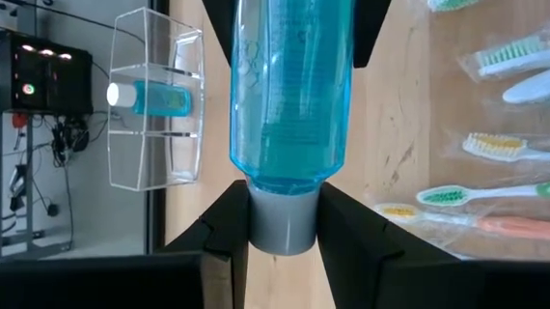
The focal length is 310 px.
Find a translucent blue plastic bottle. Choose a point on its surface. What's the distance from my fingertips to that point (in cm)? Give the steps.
Where the fingertips would meet: pixel (284, 193), depth ≈ 11.0 cm
Translucent blue plastic bottle: pixel (292, 61), depth ≈ 8.0 cm
Forward = object depth − fingertip depth = 8.0 − 11.0 = -3.0 cm
Right of the fingertips ≈ -0.1 cm
Down from the fingertips ≈ -3.9 cm
Straight-line distance = √(forward² + right² + down²) = √((-3.0)² + (-0.1)² + (-3.9)²) = 4.9 cm
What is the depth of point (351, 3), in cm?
8.1
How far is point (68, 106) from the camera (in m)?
2.118
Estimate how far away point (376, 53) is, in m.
0.249
